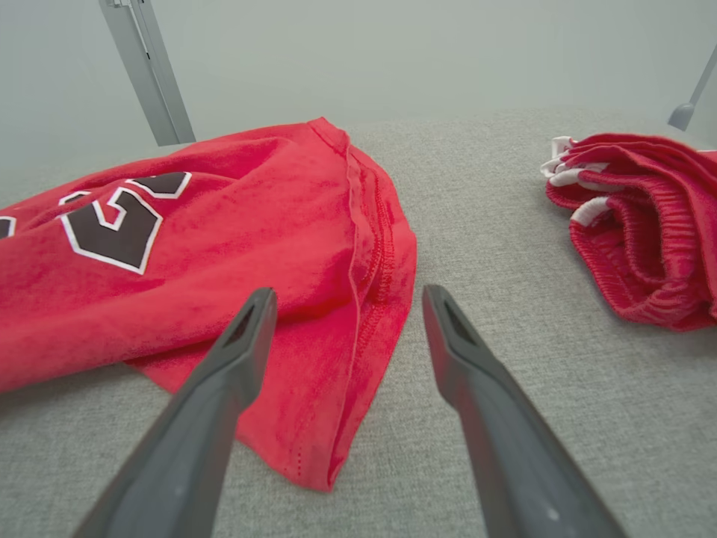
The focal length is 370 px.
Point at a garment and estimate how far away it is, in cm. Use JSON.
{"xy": [691, 225], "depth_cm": 14.1}
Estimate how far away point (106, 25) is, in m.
0.56
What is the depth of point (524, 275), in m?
0.20
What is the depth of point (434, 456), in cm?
13.5
